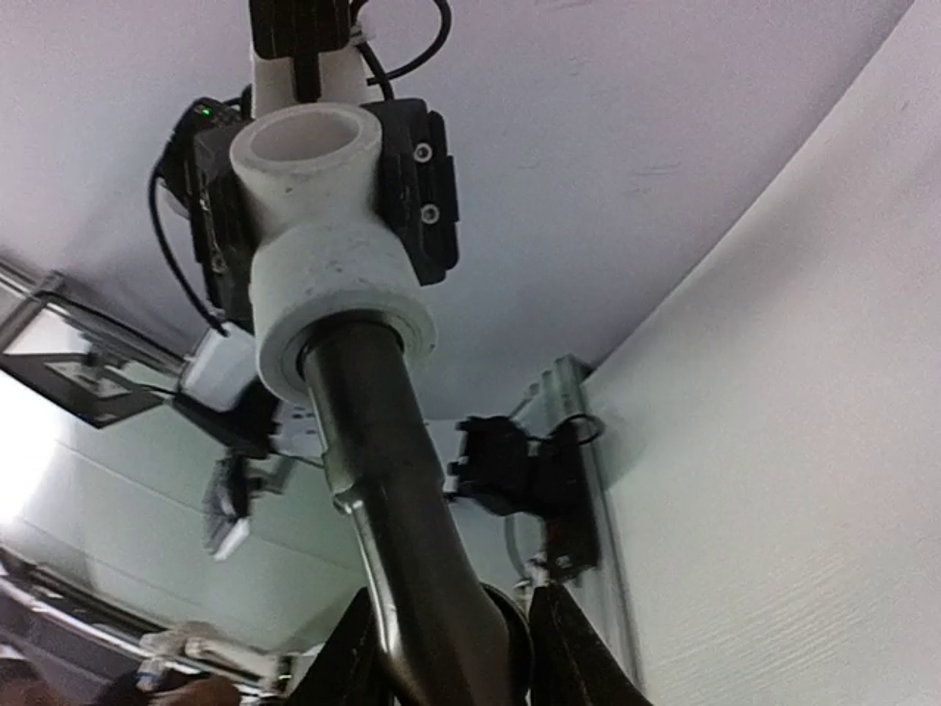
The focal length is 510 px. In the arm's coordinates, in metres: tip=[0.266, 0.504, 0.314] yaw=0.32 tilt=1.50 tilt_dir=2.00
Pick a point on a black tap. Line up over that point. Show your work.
Black tap: at (391, 484)
Going straight down, the gripper lands at: (897, 662)
Gap right in the picture ~ 0.021 m (measured parallel to the ground, though from here the point appears left of the landing spot)
Gap up in the picture ~ 0.004 m
Picture right, in the arm's axes = (cos(yaw), sin(yaw)) = (cos(0.32), sin(0.32)) = (0.949, 0.315)
Picture up, in the arm's axes = (-sin(yaw), cos(yaw)) = (-0.315, 0.949)
Move = gap right * picture right + gap up * picture up = 0.021 * (0.949, 0.315) + 0.004 * (-0.315, 0.949) = (0.019, 0.010) m
Target = tip + move = (0.266, 0.504) + (0.019, 0.010) = (0.285, 0.514) m
Length of the move = sqrt(0.019**2 + 0.010**2) = 0.021 m
Lined up before moving (within 0.02 m)? 0.021 >= 0.02, so no
